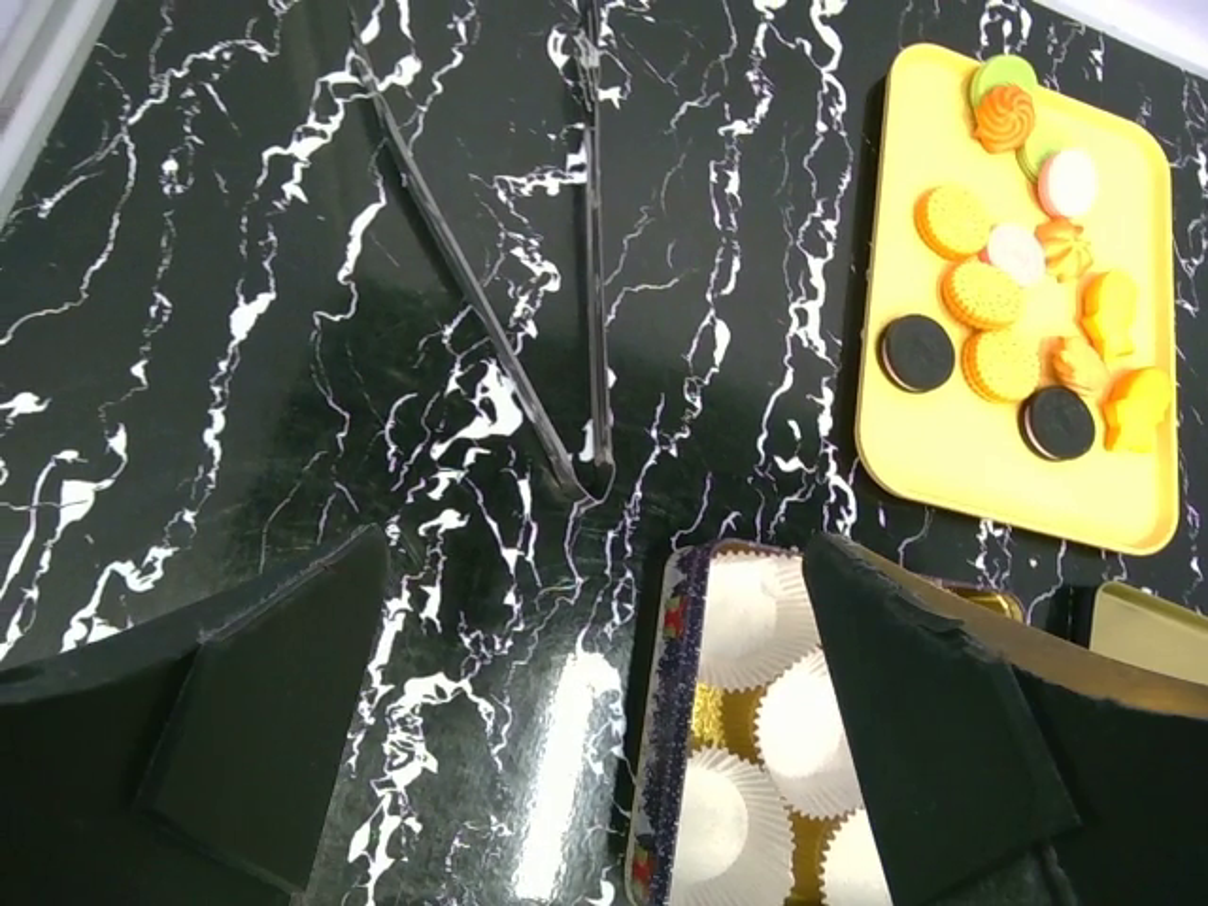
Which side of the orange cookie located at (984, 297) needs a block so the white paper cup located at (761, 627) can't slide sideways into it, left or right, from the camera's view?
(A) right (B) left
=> B
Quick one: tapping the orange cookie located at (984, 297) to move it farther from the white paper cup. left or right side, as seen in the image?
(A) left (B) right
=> A
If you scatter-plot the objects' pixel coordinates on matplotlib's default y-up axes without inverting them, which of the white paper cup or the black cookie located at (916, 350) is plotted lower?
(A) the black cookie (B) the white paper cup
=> A
